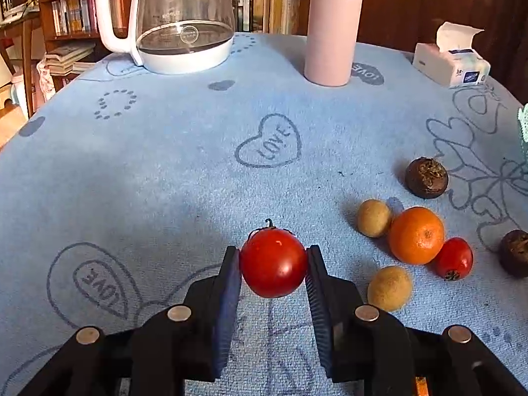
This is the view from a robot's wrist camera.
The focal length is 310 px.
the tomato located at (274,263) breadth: 2.6 cm.
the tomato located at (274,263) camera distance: 10.7 cm.
